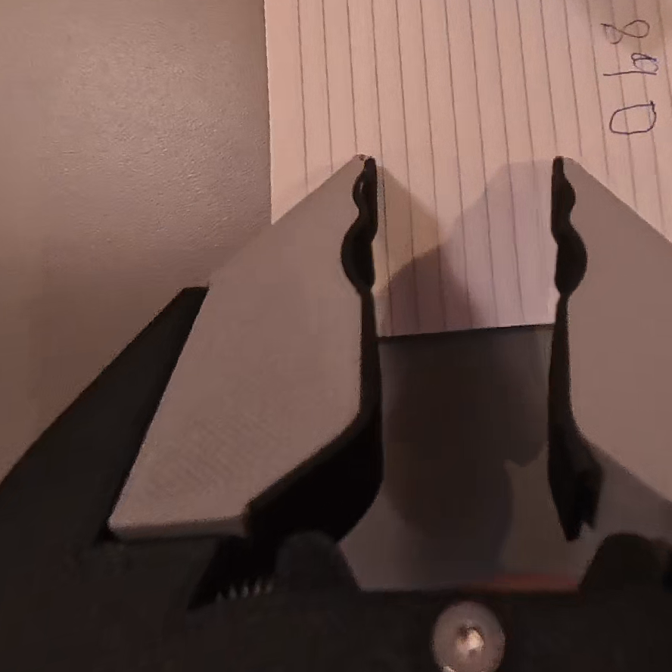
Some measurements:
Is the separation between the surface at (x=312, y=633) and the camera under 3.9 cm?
No
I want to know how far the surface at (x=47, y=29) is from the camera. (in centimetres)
16.6 cm
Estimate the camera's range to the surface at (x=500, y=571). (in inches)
6.0 in
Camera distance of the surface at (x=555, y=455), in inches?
3.1 in
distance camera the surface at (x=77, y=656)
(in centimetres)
6.4 cm
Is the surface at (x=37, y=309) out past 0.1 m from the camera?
Yes
